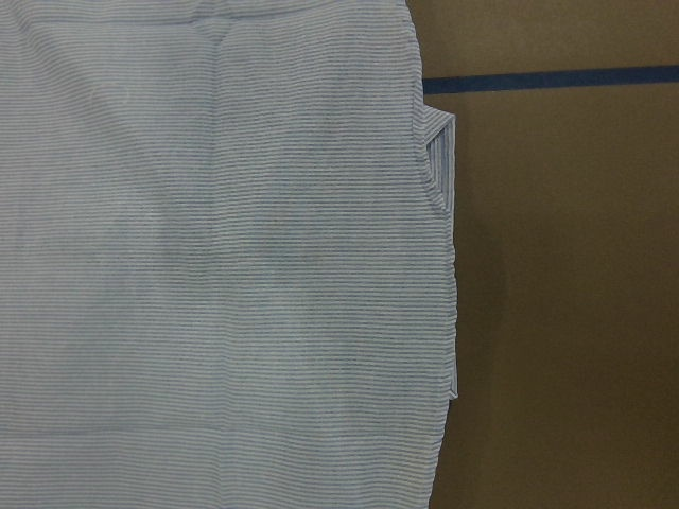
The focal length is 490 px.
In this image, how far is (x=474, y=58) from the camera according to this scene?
0.971ft

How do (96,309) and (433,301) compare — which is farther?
(96,309)

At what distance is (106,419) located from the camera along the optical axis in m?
0.302

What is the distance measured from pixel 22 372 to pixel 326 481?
0.678 ft

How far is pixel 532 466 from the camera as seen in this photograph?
0.274 metres

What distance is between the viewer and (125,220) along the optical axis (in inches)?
12.37

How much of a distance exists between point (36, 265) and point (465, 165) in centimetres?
28.2

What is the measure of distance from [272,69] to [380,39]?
0.229 ft

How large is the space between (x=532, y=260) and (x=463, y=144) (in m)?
0.079

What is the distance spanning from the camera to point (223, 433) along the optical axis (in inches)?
11.52

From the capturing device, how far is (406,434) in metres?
0.275

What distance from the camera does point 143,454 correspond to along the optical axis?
297 mm

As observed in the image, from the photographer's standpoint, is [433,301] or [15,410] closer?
[433,301]

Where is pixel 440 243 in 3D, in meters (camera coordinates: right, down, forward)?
(0.057, -0.005, 0.279)

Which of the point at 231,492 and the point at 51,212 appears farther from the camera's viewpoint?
the point at 51,212

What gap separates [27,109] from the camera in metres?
0.336

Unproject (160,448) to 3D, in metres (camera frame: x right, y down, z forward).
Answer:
(-0.108, 0.118, 0.295)

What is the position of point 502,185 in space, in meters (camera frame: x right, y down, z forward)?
(0.095, -0.040, 0.289)

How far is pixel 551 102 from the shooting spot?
11.30 inches

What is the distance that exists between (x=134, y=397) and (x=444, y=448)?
189mm
